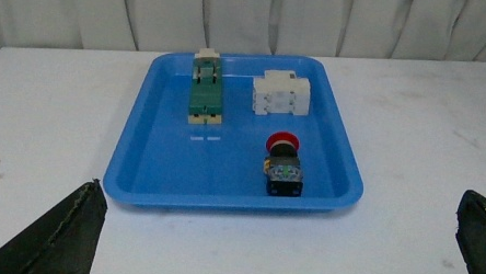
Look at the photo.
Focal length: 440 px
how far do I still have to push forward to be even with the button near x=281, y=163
It's 28.8 cm.

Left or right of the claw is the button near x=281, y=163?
Right, no doubt.

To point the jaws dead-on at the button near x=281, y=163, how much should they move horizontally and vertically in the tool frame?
Shift 4.1 cm right and 22.7 cm down.

